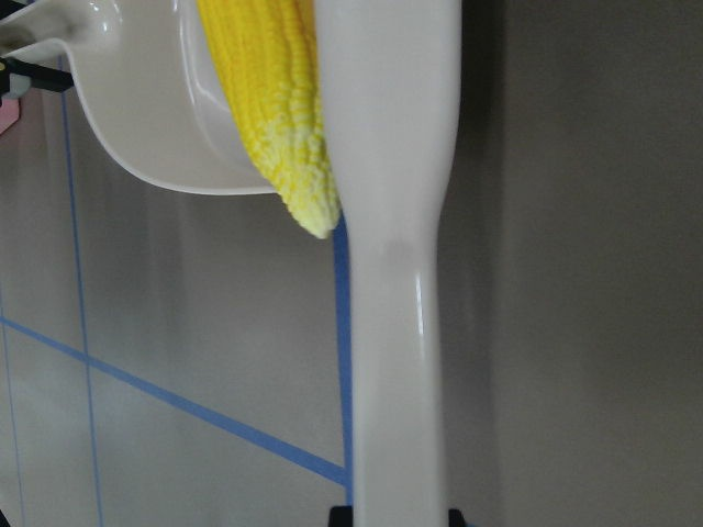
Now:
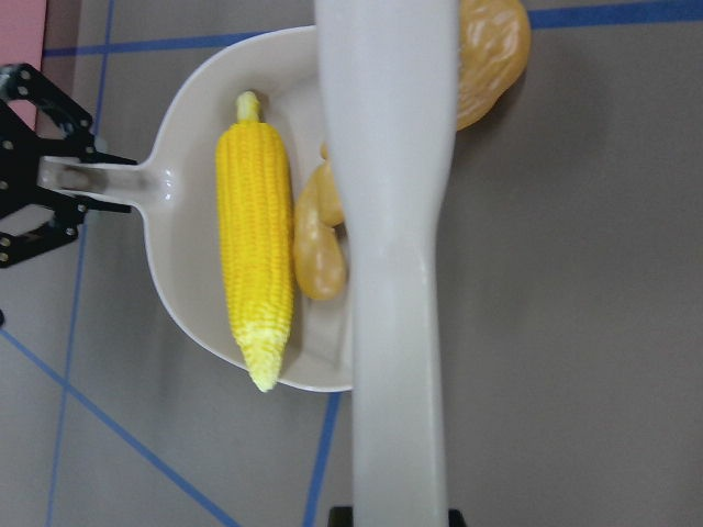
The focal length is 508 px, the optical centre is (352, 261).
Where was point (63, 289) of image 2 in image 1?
[66, 254]
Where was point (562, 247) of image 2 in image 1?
out of view
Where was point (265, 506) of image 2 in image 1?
[288, 396]
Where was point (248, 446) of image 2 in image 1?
[256, 325]
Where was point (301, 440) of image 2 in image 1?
[310, 282]
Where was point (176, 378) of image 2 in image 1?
[172, 286]
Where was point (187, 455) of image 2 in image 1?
[199, 375]
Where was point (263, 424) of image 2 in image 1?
[265, 287]
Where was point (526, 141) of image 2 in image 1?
out of view
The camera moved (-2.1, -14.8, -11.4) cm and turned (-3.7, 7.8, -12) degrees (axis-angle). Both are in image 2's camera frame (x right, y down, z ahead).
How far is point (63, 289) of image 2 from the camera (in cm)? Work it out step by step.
Same point in image 1: (66, 254)
Lens distortion: small
With the camera's turn undone = (66, 254) rotated by (3.7, -7.8, 12) degrees = (-23, 146)
Shift in y = 146 - 289 = -143 px
Pixels from centre = 146 - 261 = -115 px
Depth = (focal length · move down - pixels from centre · move ahead) / shift = (508 · (-14.8) - (-115) · (-11.4)) / (-143) = (-7518.4 - 1311) / (-143) = -8829.4 / (-143) = 61.7 cm
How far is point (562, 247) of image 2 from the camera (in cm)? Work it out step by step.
Same point in image 1: out of view, so can't triangulate
Depth by eye ≈ 26.4 cm
